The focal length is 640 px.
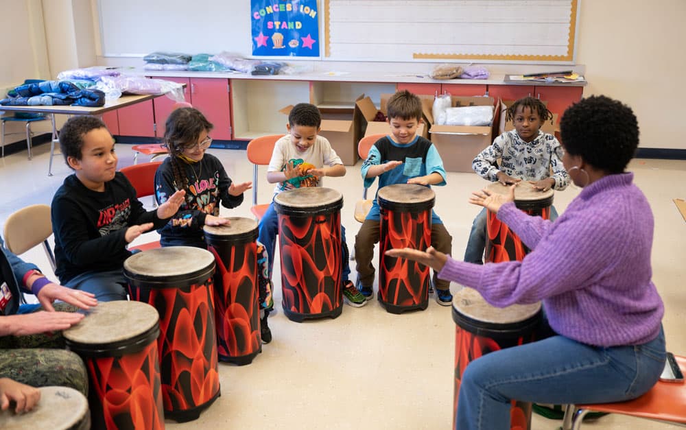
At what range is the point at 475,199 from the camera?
216 centimetres

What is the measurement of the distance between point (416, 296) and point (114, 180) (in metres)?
1.48

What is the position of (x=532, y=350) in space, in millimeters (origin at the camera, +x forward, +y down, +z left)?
(1724, 363, -507)

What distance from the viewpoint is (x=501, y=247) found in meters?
2.99

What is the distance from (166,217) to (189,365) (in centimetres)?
58

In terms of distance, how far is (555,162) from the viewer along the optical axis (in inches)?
128

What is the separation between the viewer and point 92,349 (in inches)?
71.4

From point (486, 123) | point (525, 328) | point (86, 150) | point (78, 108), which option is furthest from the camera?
point (486, 123)

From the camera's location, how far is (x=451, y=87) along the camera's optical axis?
19.5 feet

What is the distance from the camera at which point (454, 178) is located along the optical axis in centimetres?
557

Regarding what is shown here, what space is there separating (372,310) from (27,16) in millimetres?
5174

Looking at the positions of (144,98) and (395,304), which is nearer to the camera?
(395,304)

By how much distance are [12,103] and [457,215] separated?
3405mm

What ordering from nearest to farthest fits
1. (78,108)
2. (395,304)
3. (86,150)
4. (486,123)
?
(86,150) → (395,304) → (78,108) → (486,123)

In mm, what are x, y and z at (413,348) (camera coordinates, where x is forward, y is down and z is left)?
(2834, 588, -309)

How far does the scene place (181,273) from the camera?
2176 millimetres

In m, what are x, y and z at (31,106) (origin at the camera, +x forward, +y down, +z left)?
(4.80, -0.81, 2.31)

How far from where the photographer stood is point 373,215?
128 inches

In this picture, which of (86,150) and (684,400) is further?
(86,150)

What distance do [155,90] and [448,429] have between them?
4168mm

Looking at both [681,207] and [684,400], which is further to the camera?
[681,207]

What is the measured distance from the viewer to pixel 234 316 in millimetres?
2625

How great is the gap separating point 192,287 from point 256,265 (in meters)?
0.45
